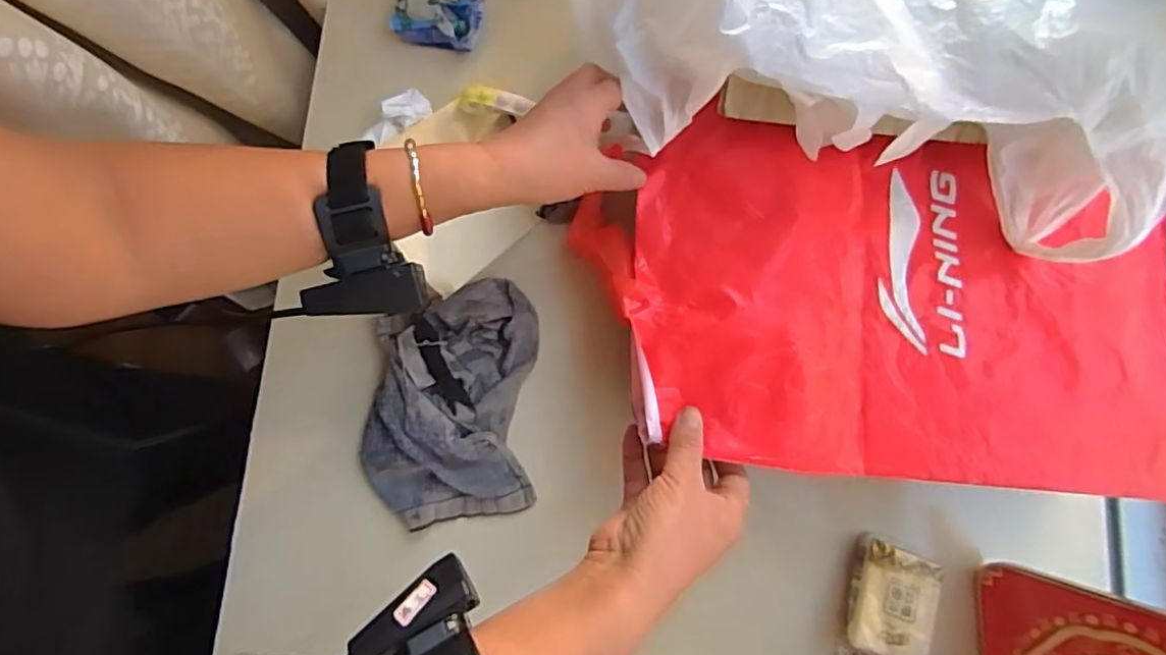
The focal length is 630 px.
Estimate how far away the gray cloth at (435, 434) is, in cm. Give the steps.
Edges: (467, 284), (467, 518)
Real span ≈ 18.2 cm
Span in the image = 518 - 284 = 234 px
Distance = focal length · real span / span in the image = 630 · 18.2 / 234 = 49.0 cm
